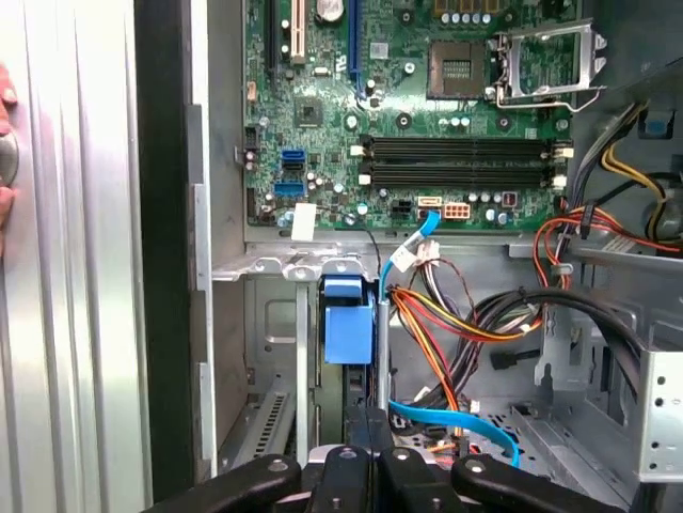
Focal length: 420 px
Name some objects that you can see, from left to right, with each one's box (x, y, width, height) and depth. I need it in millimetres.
silver metal panel: [0, 0, 152, 513]; 366 mm
silver metal panel: [197, 362, 18, 99]; 184 mm
silver metal panel: [212, 282, 36, 160]; 292 mm
silver metal panel: [229, 378, 67, 90]; 274 mm
silver metal panel: [243, 278, 53, 116]; 345 mm
green motherboard: [244, 0, 335, 231]; 315 mm
black RAM slot: [264, 0, 16, 87]; 301 mm
silver metal panel: [296, 283, 15, 184]; 192 mm
blue plastic latch: [323, 277, 40, 22]; 182 mm
blue plastic latch: [324, 292, 51, 72]; 190 mm
black RAM slot: [361, 136, 191, 25]; 311 mm
black RAM slot: [371, 164, 180, 25]; 315 mm
silver metal panel: [377, 300, 14, 111]; 201 mm
metal CPU socket bracket: [496, 19, 111, 93]; 303 mm
silver metal panel: [508, 407, 122, 101]; 273 mm
silver metal panel: [535, 306, 56, 85]; 288 mm
silver metal panel: [551, 392, 86, 108]; 265 mm
silver metal panel: [635, 352, 48, 131]; 186 mm

